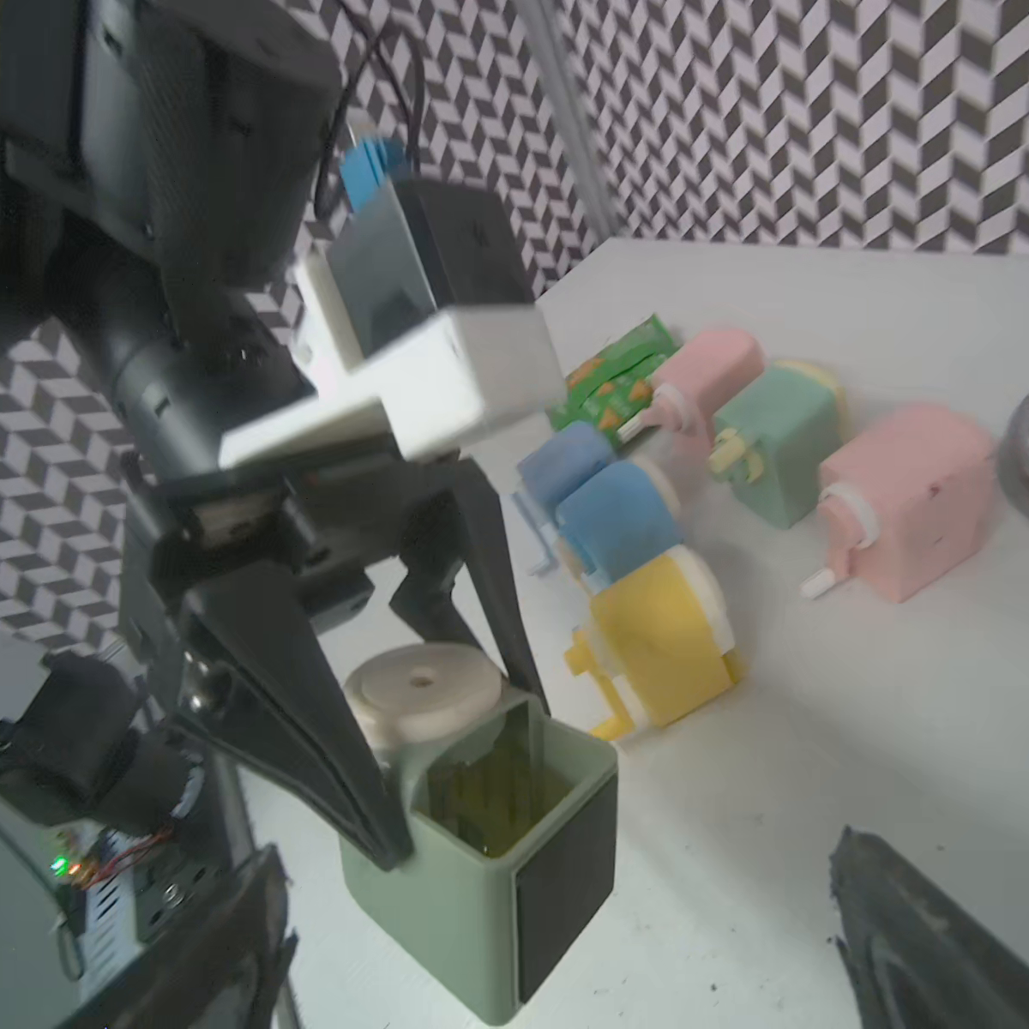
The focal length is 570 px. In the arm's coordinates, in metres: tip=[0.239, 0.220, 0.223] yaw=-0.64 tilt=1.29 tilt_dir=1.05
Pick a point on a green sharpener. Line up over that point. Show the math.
Green sharpener: at (508, 791)
Where the gripper would land: below the picture
Offset right in the picture ≈ -0.030 m
Offset up in the picture ≈ 0.040 m
Picture right, in the arm's axes = (cos(yaw), sin(yaw)) = (cos(-0.64), sin(-0.64)) = (0.802, -0.597)
Picture up, in the arm's axes = (-sin(yaw), cos(yaw)) = (0.597, 0.802)
Move = offset right · picture right + offset up · picture up = -0.030 · (0.802, -0.597) + 0.040 · (0.597, 0.802) = (0.000, 0.050) m
Goal = tip + move = (0.239, 0.220) + (0.000, 0.050) = (0.239, 0.270) m
Distance to move = √(0.000² + 0.050²) = 0.050 m
Lined up before moving (within 0.02 m)? 0.050 ≥ 0.02, so no
